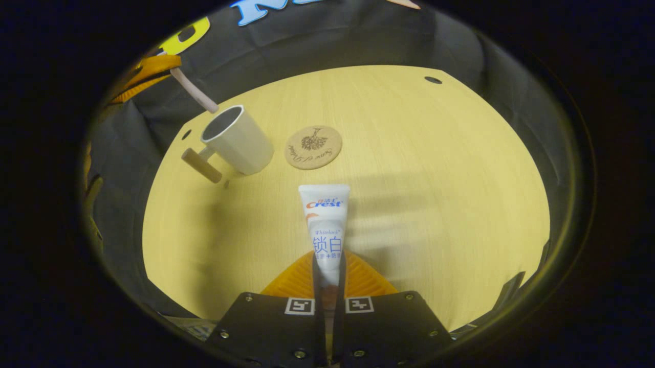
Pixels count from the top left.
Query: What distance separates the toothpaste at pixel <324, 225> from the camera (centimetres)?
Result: 13.4 centimetres
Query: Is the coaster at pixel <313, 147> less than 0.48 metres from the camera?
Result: Yes
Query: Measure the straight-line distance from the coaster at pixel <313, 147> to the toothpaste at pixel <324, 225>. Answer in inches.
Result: 6.3 inches
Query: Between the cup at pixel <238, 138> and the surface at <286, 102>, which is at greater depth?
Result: The surface at <286, 102>
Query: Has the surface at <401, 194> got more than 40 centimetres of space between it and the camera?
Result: No
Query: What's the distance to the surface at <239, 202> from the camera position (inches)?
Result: 9.3 inches
